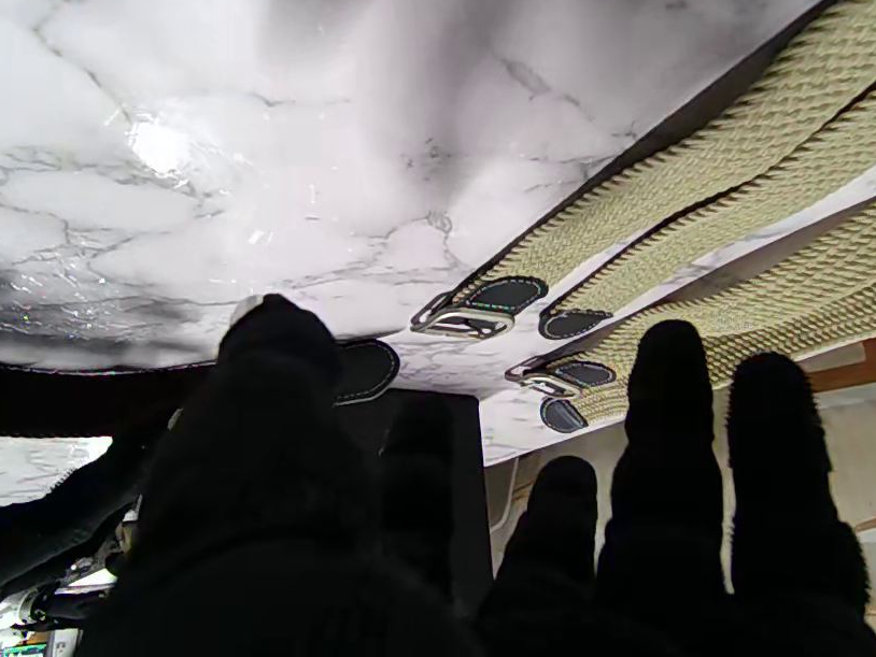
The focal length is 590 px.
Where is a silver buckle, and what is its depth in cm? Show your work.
Position in the image: (454, 322)
Opposite edges: (420, 310), (513, 322)
Apparent size = sqrt((513 - 420)^2 + (322 - 310)^2) = 94 px
True size: about 4.6 cm
Depth = focal length * true size / apparent size = 590 * 4.6 / 94 = 28.9 cm
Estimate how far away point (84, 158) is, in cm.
15.8
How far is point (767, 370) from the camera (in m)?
0.123
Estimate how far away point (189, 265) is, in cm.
21.5
